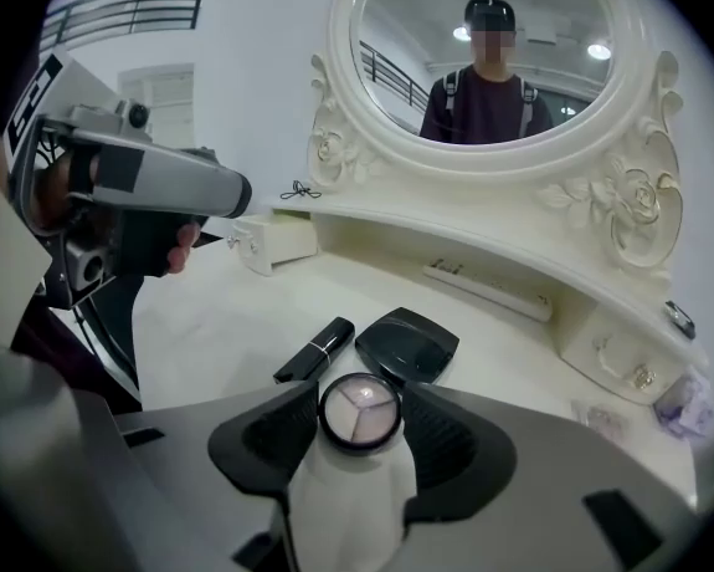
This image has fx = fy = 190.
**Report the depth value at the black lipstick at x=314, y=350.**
Around 5.2 inches.

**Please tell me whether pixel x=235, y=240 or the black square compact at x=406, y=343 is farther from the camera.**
I'd go with pixel x=235, y=240.

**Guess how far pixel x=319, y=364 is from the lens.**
About 5.0 inches.

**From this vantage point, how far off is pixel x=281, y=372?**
The depth is 4.7 inches.

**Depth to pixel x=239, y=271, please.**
I'd estimate 11.0 inches.

